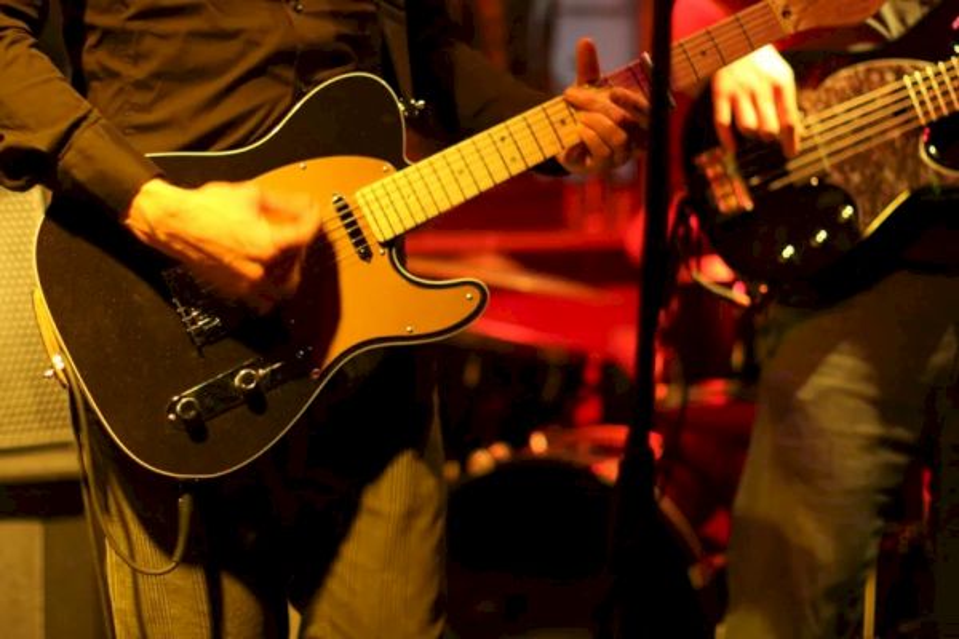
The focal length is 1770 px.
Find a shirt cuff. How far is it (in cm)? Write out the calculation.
Position in the image: (104, 168)
Edges: (67, 147), (141, 186)
Size in pixels = sqrt((141 - 67)^2 + (186 - 147)^2) = 84 px
Physical size ≈ 7.9 cm
Distance from the camera = focal length * physical size / size in pixels = 1770 * 7.9 / 84 = 166.5 cm
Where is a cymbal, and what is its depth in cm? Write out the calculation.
Position in the image: (502, 275)
Edges: (408, 259), (604, 293)
Size in pixels = sqrt((604 - 408)^2 + (293 - 259)^2) = 199 px
Physical size ≈ 40.3 cm
Distance from the camera = focal length * physical size / size in pixels = 1770 * 40.3 / 199 = 358.4 cm
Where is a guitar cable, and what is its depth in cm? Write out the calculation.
Position in the image: (98, 507)
Edges: (63, 368), (167, 574)
Size in pixels = sqrt((167 - 63)^2 + (574 - 368)^2) = 231 px
Physical size ≈ 23.4 cm
Distance from the camera = focal length * physical size / size in pixels = 1770 * 23.4 / 231 = 179.3 cm
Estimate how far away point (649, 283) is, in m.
1.535
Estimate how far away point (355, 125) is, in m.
1.816
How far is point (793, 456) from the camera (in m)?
2.102
